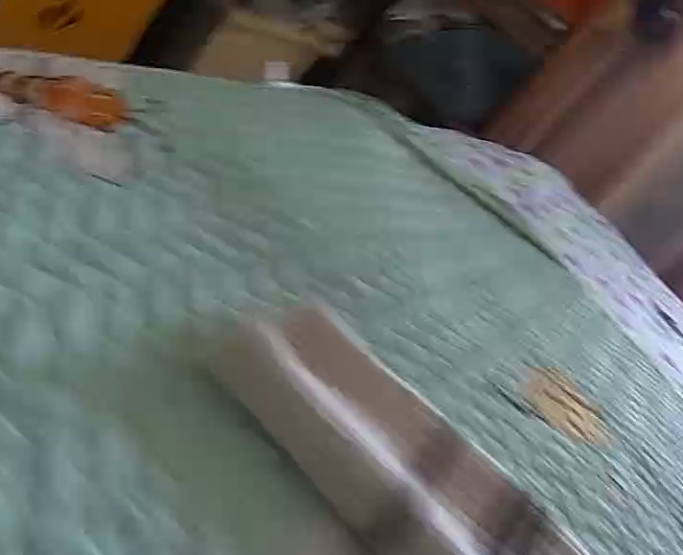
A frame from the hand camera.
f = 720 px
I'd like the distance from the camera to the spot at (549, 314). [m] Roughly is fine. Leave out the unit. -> 0.5
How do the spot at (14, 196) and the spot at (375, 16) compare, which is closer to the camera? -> spot at (14, 196)
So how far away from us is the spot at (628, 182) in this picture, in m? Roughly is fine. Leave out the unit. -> 2.1
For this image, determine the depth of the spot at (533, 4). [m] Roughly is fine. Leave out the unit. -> 2.0
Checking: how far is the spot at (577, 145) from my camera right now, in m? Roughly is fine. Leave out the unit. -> 2.2
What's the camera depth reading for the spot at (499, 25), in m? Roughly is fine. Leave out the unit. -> 2.0
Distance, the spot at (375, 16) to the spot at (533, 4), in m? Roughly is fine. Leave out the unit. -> 0.5
